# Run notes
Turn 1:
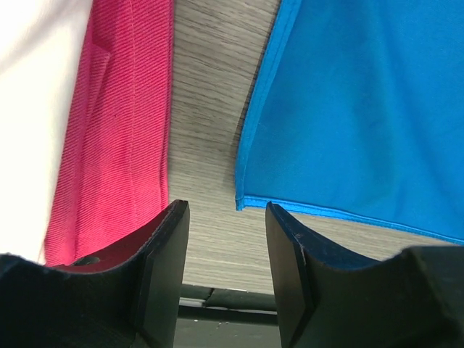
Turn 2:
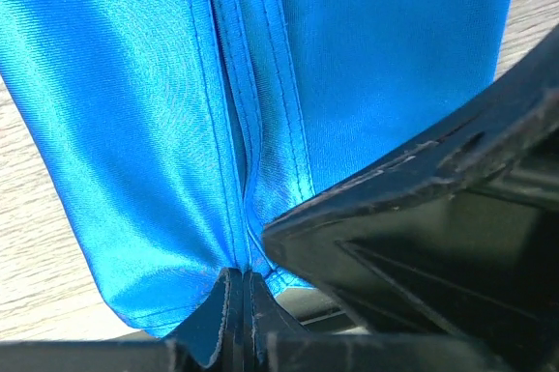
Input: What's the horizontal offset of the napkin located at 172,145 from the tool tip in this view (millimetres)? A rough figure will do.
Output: My estimate is 24 mm to the left.
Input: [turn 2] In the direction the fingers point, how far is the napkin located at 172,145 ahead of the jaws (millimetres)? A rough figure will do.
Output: Approx. 27 mm.
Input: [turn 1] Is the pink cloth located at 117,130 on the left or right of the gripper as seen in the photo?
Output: The pink cloth located at 117,130? left.
